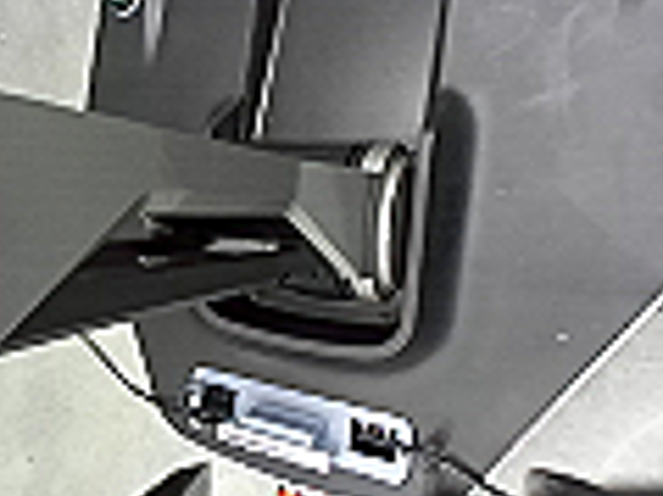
Prompt: Is the point at (520,314) farther from the camera than the point at (47,409), or is it the other way around?
Response: the point at (47,409)

Prompt: Is the point at (576,225) farther from the camera than the point at (186,52), or is it the other way around?
Response: the point at (186,52)

Prompt: Is the point at (298,64) farther from the camera than the point at (465,86), or is it the other way around?
Response: the point at (298,64)

Prompt: need distance the point at (520,314) to the point at (47,409)
Response: 105.3 centimetres

Prompt: The point at (298,64) is how far from the point at (576,225)?
Response: 31.1 centimetres

Prompt: what depth is the point at (504,220) at
Response: 38.4 centimetres

